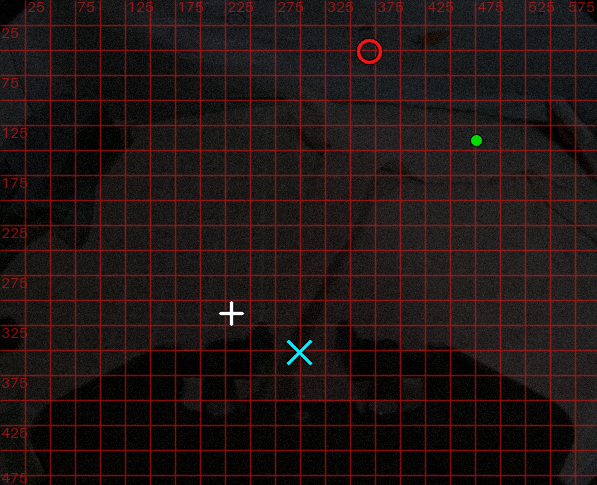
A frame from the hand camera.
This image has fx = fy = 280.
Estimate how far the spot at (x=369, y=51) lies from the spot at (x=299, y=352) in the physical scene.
0.463 m.
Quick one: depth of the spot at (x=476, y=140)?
0.375 m.
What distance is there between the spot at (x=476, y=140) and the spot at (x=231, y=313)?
0.458 m.
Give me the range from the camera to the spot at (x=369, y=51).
0.363 m.
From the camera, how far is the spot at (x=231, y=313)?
0.188 m.
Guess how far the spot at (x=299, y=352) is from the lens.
0.167 m.
